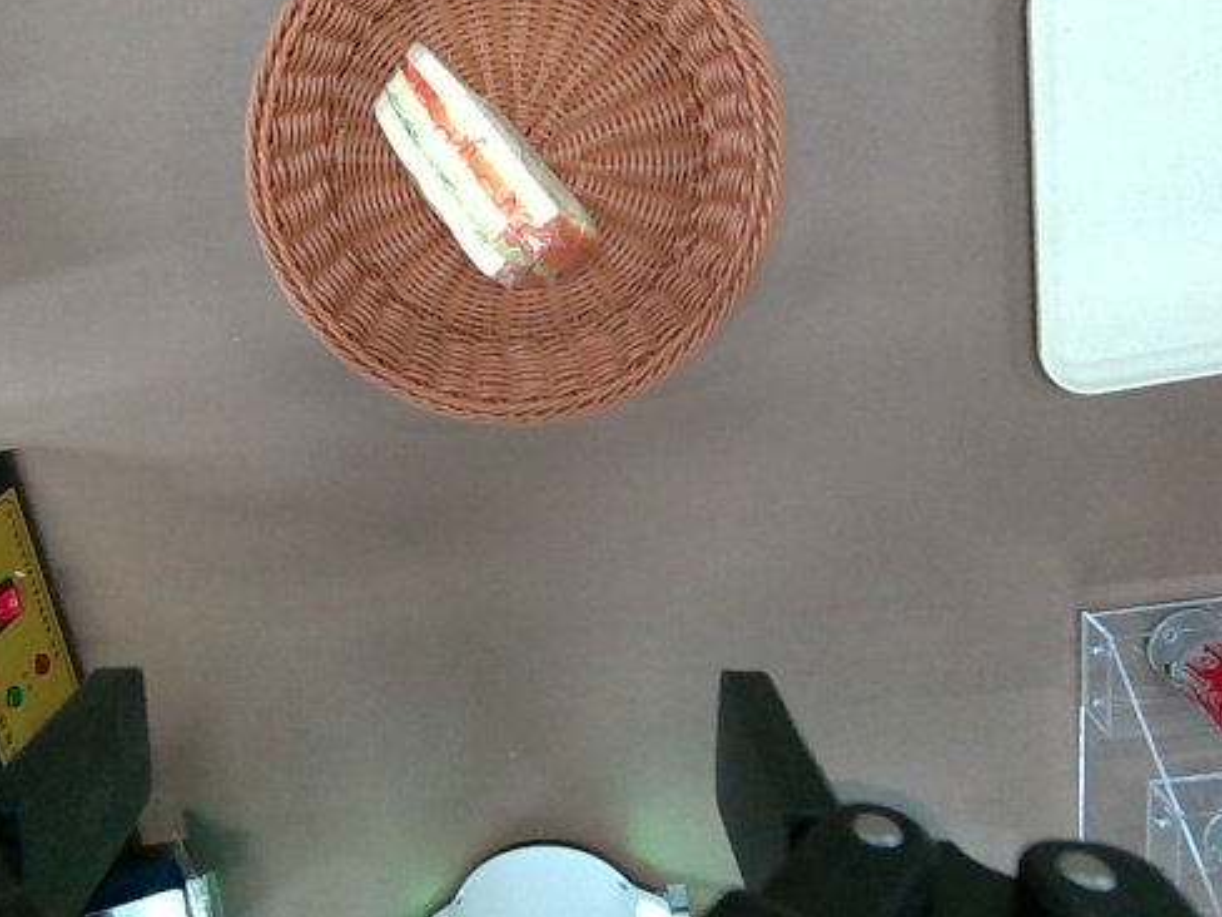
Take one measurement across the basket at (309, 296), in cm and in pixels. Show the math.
True size ≈ 29.0 cm
Edges: (246, 147), (785, 147)
Apparent size = 785 − 246 = 539 px
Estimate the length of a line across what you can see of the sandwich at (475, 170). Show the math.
True size ≈ 5.8 cm
Edges: (431, 209), (518, 133)
Apparent size = √((518 − 431)² + (209 − 133)²) = 116 px
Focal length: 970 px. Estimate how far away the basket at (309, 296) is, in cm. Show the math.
Distance = focal length × true size / apparent size = 970 × 29.0 / 539 = 52.2 cm
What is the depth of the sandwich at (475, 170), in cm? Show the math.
Distance = focal length × true size / apparent size = 970 × 5.8 / 116 = 48.5 cm
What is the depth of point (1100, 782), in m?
0.686
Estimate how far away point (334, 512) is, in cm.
65.2
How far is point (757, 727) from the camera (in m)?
0.127
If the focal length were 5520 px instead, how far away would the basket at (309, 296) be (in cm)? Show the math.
Distance = focal length × true size / apparent size = 5520 × 29.0 / 539 = 297.0 cm
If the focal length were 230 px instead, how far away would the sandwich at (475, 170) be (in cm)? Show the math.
Distance = focal length × true size / apparent size = 230 × 5.8 / 116 = 11.5 cm
